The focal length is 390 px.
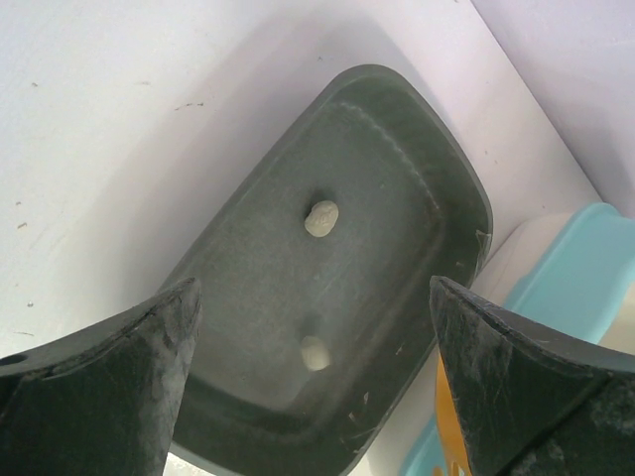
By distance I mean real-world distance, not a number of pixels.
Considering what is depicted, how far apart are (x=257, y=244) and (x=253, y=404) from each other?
0.511ft

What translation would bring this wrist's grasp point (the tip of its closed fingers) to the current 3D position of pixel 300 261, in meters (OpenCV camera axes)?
(-0.018, 0.003, 0.227)

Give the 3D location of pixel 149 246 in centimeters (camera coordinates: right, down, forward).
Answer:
(-13.8, 0.6, 31.0)

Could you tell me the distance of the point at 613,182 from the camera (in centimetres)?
59.1

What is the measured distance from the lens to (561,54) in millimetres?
448

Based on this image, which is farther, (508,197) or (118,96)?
(508,197)

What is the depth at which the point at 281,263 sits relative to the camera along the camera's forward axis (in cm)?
36.7

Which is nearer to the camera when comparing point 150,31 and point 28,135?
point 28,135

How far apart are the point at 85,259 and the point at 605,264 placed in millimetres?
500

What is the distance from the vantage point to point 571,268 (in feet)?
1.397

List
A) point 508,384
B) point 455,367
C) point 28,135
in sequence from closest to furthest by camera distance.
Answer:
point 508,384, point 455,367, point 28,135

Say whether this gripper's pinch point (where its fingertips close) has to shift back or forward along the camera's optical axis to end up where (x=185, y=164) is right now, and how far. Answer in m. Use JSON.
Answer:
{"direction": "forward", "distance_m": 0.165}

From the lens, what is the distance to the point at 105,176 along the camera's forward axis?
11.35 inches

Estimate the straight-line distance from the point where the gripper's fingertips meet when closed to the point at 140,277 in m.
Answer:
0.215

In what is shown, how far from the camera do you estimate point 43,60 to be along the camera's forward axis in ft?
0.857

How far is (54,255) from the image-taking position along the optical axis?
11.01 inches

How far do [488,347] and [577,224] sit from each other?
42.8 centimetres

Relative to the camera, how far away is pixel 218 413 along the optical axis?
0.347 m

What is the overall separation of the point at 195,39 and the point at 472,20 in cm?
32.3

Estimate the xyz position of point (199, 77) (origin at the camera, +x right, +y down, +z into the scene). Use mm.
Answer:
(-98, -130, 311)

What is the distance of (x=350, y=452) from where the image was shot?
0.372 m

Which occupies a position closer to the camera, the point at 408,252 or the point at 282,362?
the point at 282,362

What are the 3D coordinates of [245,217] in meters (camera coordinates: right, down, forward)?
(-0.066, -0.019, 0.343)

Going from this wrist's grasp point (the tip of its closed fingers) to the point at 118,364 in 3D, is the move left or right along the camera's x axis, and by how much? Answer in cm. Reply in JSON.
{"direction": "left", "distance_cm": 4.4}

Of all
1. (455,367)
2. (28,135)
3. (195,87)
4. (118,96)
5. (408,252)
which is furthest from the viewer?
(408,252)

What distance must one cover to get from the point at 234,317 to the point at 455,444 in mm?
215

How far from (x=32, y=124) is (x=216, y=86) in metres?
0.134
